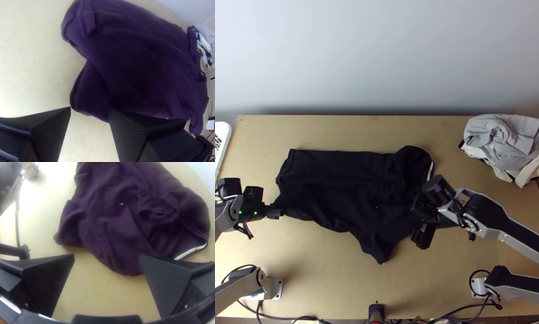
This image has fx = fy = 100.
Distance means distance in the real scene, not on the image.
d(pixel (x=14, y=74), pixel (x=133, y=3)): 13.7 in
distance from camera to pixel (x=23, y=79): 4.1 in
pixel (x=12, y=50) z-depth: 4.0 in
camera range to pixel (x=14, y=74): 3.9 in
line length pixel (x=23, y=79) to pixel (x=14, y=59): 1.5 in
pixel (x=37, y=51)-to-pixel (x=133, y=3) depth gap: 5.0 in
pixel (x=14, y=59) distance to camera: 4.0 in
camera-to-pixel (x=19, y=11) distance: 4.6 in
